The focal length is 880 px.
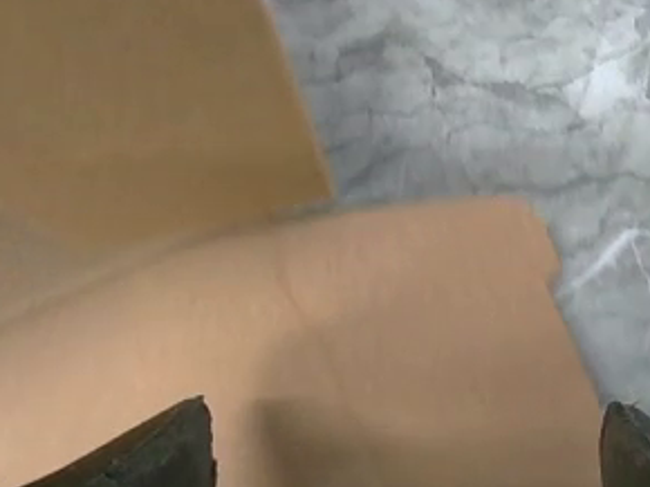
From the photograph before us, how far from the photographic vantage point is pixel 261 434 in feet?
0.559

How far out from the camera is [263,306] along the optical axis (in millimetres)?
172

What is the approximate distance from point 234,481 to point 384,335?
40mm

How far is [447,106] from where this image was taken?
0.174 meters

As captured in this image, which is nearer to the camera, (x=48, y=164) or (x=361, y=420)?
(x=48, y=164)

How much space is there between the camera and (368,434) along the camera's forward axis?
0.169 m

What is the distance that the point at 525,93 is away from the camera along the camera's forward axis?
0.173 meters

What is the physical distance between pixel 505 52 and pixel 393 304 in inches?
2.14

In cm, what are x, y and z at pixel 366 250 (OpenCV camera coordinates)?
(0.8, 0.1, 17.2)

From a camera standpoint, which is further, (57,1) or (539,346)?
(539,346)

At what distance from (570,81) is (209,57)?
0.297ft

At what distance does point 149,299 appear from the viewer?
0.174 metres

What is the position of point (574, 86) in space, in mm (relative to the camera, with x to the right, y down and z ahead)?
(50, -31, 173)

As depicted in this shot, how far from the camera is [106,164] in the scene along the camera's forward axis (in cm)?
13.0

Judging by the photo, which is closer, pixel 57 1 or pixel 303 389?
pixel 57 1

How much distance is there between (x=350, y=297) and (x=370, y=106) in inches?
1.47

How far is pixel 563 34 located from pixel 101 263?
0.329 ft

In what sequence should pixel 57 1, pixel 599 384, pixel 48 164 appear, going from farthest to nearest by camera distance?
pixel 599 384 > pixel 48 164 > pixel 57 1

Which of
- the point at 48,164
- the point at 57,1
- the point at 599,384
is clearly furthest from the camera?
the point at 599,384

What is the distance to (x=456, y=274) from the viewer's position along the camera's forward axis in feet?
0.561

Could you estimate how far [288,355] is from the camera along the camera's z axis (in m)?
0.171

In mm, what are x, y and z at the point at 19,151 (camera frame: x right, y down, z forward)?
(-39, -12, 120)
